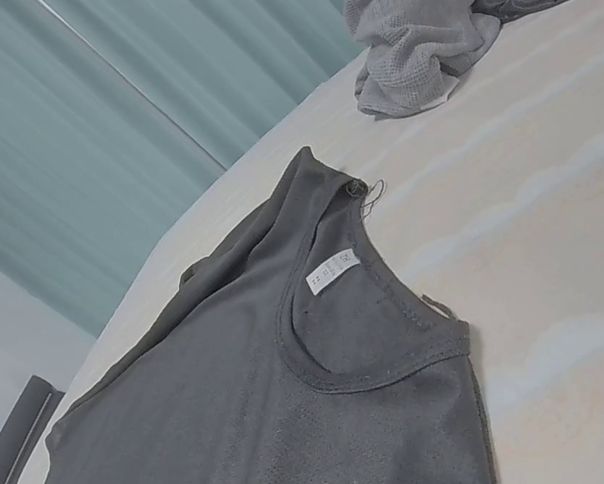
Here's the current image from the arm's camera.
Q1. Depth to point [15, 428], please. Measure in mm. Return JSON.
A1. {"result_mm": 1660}

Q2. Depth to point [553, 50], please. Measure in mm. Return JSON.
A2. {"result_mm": 233}

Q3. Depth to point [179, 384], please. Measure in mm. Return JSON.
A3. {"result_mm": 259}

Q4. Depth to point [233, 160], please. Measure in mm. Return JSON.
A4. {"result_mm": 1702}

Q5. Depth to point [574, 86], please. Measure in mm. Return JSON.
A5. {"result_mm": 181}

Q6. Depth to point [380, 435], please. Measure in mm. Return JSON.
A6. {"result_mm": 109}

